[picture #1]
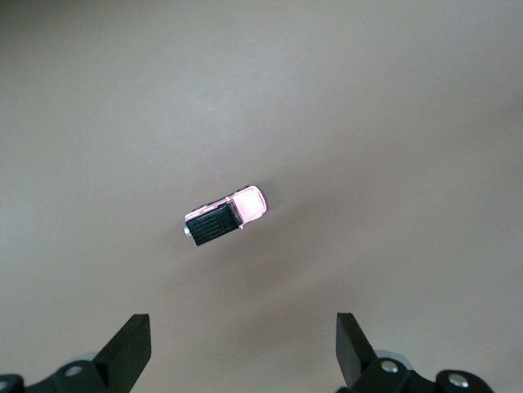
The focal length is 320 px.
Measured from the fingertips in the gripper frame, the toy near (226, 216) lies 46 mm left, 11 mm up and 311 mm forward.
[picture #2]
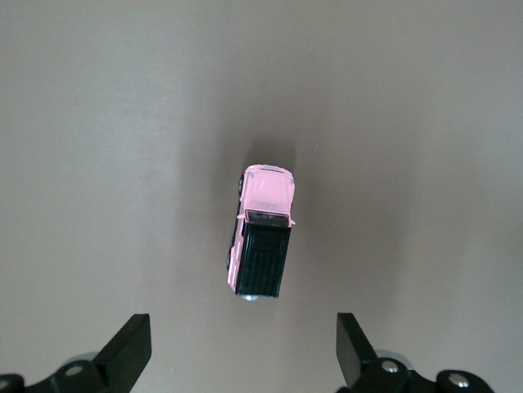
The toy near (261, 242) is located 124 mm from the end effector's fingertips.
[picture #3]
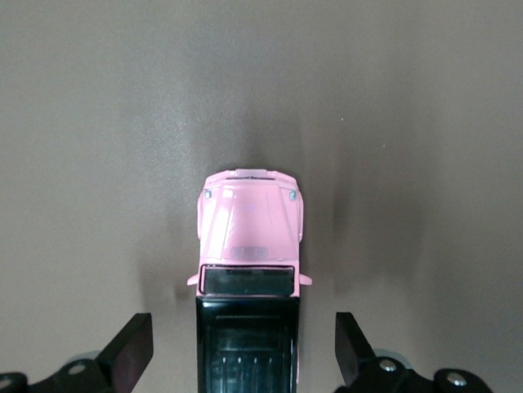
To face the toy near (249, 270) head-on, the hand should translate 4 mm right and 33 mm up.
